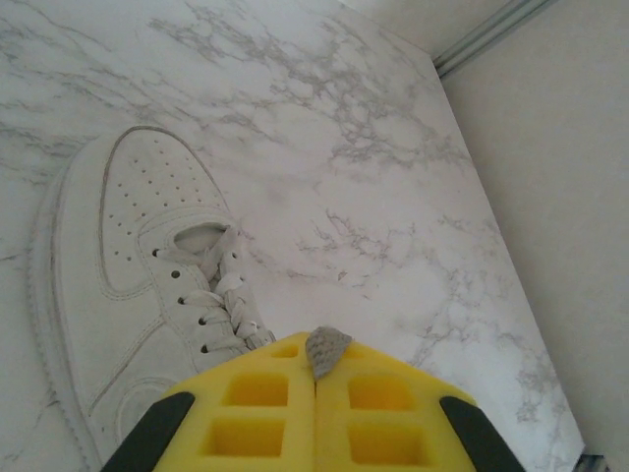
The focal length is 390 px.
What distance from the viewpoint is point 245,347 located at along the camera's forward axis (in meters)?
0.156

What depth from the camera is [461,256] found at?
51.9 cm

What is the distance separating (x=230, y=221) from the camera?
0.200 meters

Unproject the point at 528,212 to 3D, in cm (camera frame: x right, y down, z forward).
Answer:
(37.3, -3.7, 66.2)

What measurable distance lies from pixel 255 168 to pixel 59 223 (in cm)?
16.6

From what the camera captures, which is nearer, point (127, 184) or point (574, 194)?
point (127, 184)

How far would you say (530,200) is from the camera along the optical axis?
66.1 cm

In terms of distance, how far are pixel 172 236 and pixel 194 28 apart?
0.243 m

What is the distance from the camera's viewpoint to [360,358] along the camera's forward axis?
78 mm

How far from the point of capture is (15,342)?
7.12 inches

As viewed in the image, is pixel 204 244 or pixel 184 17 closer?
pixel 204 244

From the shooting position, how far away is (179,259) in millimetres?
177

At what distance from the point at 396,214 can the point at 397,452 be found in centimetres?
39.9

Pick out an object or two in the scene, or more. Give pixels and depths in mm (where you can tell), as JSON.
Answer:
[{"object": "laces", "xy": [225, 285]}, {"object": "sneaker", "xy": [138, 246], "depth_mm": 177}]

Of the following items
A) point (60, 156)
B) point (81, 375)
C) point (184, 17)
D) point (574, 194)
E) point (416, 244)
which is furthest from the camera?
point (574, 194)

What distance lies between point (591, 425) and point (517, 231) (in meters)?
0.328

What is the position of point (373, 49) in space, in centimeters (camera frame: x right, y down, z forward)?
(9.0, -27.4, 56.8)

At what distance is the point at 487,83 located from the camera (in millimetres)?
708
